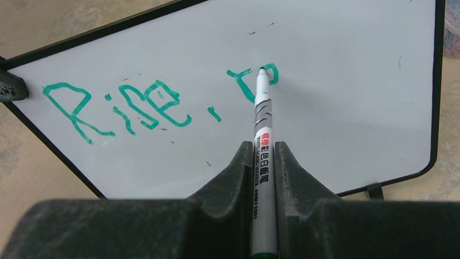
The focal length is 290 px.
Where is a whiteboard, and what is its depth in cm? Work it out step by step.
Position in the image: (333, 21)
Edge pixels: (25, 81), (434, 69)
Apparent size = sqrt((434 - 25)^2 + (81 - 69)^2) = 409 px
Actual size: about 27.4 cm
Depth = focal length * actual size / apparent size = 290 * 27.4 / 409 = 19.4 cm
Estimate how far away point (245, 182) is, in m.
0.093
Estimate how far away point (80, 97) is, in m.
0.202
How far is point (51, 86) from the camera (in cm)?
19.5
